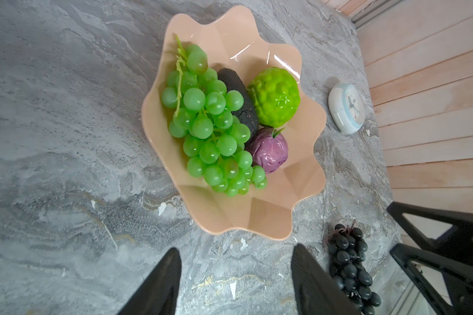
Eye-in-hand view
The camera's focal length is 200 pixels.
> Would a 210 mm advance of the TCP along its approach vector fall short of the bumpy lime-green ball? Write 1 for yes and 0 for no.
0
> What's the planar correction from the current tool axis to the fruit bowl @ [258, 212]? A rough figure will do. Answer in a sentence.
Shift 25 mm right and 84 mm down.
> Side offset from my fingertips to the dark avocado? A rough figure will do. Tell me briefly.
About 10 mm right.
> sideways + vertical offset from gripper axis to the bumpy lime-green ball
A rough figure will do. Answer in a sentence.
Move 40 mm right and 36 mm up.
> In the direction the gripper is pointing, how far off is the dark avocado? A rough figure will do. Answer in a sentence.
It's 141 mm.
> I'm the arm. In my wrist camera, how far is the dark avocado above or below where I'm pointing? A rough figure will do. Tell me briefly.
15 mm up in the wrist view.
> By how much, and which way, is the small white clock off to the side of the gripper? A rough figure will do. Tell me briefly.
About 225 mm right.
